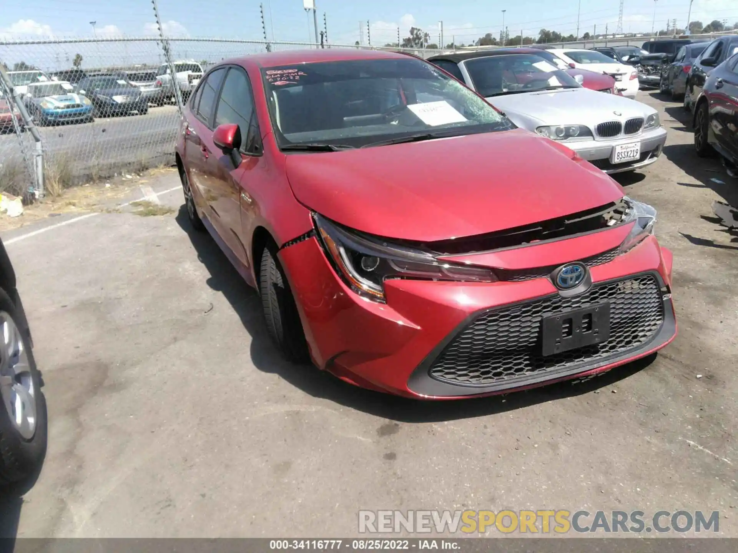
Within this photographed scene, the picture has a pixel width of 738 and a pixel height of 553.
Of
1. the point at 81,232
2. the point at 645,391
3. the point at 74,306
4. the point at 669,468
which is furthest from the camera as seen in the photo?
the point at 81,232

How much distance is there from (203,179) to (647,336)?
3.26 metres

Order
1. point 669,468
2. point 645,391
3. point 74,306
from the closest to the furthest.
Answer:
point 669,468 < point 645,391 < point 74,306

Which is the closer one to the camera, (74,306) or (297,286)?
(297,286)

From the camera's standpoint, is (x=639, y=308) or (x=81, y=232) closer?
(x=639, y=308)

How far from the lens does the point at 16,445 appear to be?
211cm

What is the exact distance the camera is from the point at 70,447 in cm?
264

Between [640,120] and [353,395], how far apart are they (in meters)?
4.82

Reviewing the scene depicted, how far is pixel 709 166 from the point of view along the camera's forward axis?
700 centimetres

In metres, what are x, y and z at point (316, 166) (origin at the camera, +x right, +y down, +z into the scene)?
(-0.27, -0.55, 2.84)

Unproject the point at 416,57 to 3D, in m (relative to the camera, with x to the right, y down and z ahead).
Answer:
(0.37, -1.72, 4.42)

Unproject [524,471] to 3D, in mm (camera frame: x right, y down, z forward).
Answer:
(634, 797, 2312)

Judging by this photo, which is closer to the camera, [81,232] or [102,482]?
[102,482]

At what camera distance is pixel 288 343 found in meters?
2.96

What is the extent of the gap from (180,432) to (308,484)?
29.4 inches

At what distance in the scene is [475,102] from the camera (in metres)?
3.82

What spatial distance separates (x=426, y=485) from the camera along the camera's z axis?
2266 mm

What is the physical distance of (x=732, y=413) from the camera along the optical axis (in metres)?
2.55

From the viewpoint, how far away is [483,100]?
3.91m

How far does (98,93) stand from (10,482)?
24.1 ft

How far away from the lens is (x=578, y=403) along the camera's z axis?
2.68 metres

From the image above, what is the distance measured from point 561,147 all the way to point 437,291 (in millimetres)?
1487

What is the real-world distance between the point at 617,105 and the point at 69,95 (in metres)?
7.08
